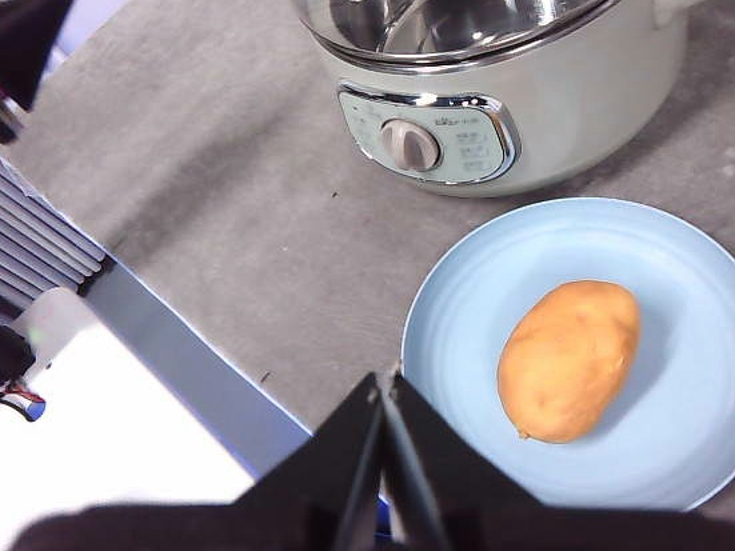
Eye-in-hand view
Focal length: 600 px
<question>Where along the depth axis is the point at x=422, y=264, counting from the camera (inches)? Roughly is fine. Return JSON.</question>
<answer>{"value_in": 17}</answer>
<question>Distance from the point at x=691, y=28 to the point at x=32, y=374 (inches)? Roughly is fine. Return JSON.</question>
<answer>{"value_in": 23}</answer>
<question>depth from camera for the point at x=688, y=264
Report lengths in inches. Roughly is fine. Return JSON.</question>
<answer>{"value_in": 14}</answer>
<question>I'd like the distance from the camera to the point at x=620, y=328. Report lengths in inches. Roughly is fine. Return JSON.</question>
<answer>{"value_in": 12}</answer>
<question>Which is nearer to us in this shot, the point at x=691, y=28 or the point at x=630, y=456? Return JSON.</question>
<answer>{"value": "point at x=630, y=456"}</answer>
